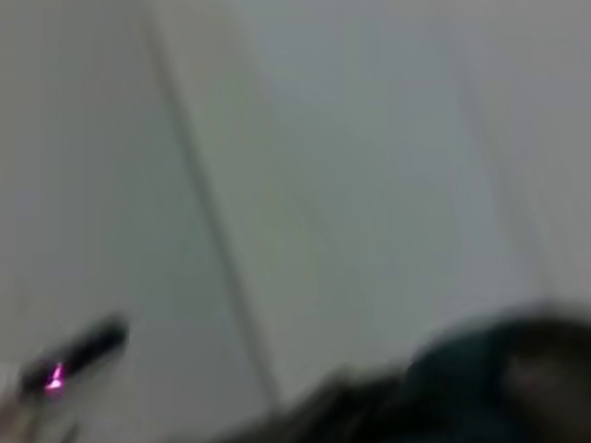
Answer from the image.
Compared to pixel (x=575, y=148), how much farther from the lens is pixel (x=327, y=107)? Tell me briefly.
Just about 0.30 m.
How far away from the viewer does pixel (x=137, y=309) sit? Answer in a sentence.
The depth is 1.32 m.
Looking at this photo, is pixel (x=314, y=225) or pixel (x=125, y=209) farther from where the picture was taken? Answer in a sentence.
My answer is pixel (x=125, y=209).
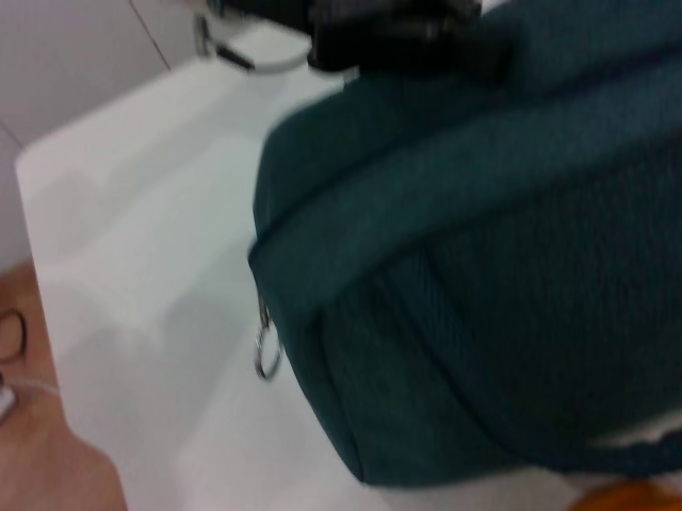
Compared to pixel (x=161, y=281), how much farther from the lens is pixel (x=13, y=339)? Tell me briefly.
Just about 0.90 m.
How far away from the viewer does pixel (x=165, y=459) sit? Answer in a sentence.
The depth is 0.37 m.
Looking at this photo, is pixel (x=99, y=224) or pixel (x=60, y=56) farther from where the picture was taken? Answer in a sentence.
My answer is pixel (x=60, y=56).
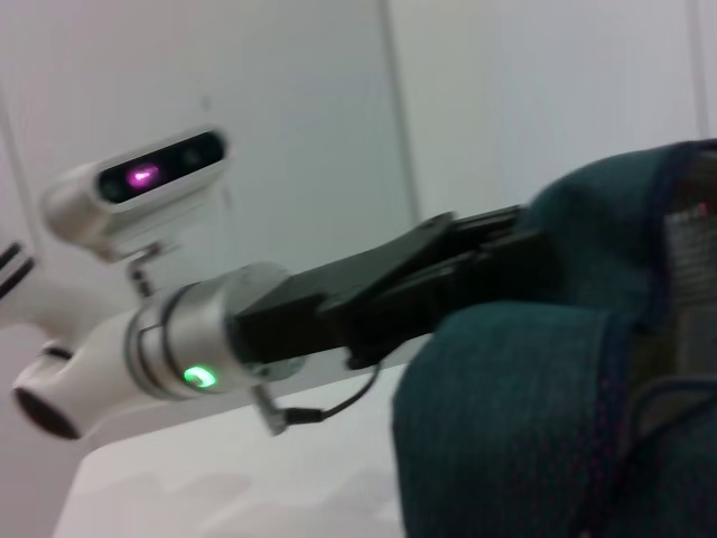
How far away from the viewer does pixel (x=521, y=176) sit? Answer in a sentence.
The depth is 0.84 m.
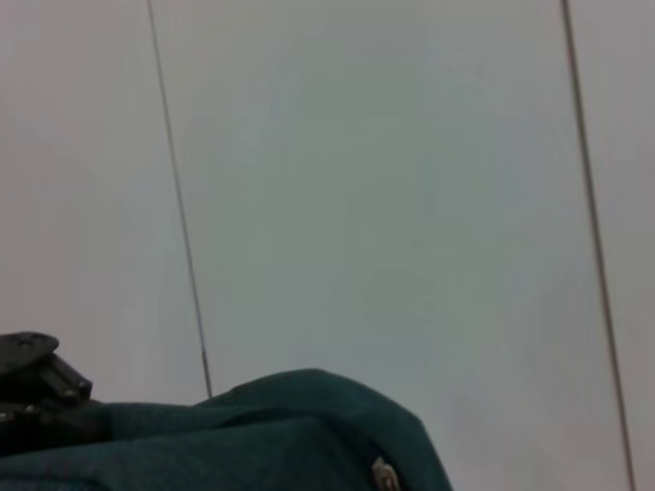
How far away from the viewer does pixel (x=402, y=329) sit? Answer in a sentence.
The depth is 0.52 m.
